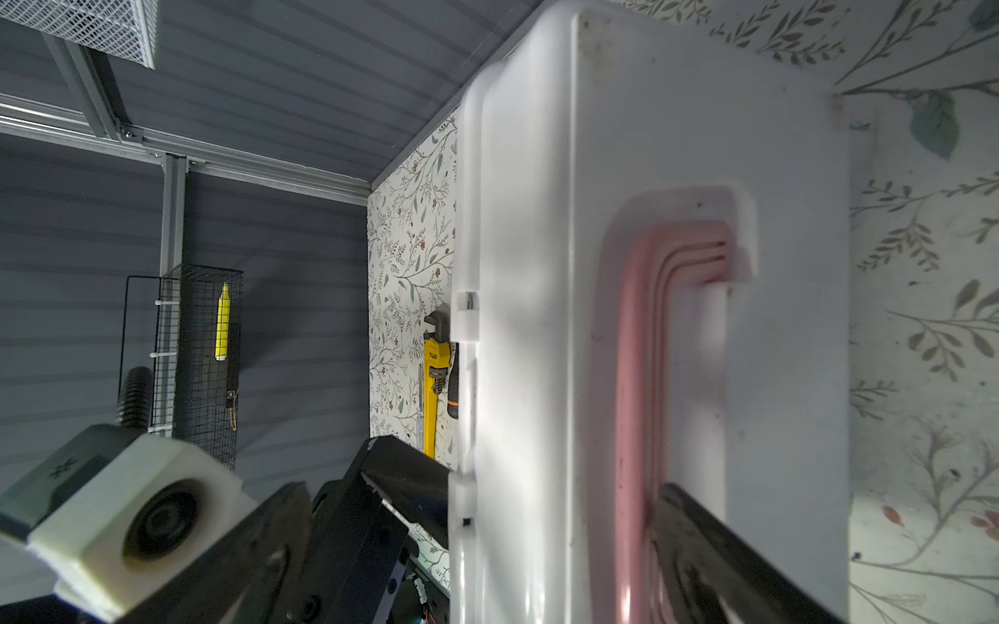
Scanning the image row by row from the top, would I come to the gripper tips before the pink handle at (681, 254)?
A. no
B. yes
A
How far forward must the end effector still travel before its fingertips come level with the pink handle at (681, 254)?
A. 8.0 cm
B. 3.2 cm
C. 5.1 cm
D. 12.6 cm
B
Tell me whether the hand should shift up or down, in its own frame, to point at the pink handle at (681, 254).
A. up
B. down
A
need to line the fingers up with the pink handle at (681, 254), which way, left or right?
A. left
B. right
B
